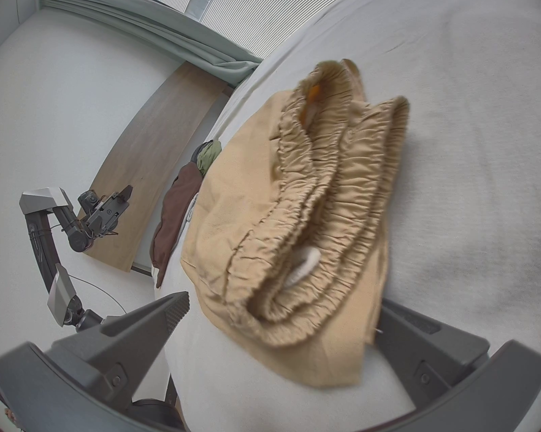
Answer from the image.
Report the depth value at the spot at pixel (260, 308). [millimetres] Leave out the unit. 69
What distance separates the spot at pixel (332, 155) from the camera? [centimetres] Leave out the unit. 8.8
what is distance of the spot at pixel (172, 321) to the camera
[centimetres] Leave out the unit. 7.4
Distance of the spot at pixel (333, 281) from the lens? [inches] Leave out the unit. 2.9
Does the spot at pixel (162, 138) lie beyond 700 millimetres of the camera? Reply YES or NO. YES
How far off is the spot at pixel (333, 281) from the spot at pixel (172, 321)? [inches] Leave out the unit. 3.2
